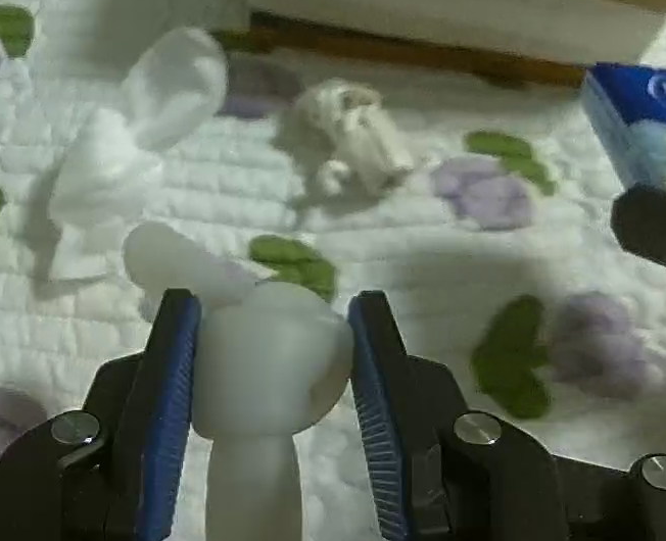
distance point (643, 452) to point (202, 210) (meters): 0.178
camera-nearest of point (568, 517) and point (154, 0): point (568, 517)
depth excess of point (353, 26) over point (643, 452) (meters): 0.073
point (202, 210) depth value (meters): 0.227
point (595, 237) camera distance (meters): 0.243
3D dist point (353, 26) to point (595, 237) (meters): 0.137
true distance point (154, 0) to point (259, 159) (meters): 0.111
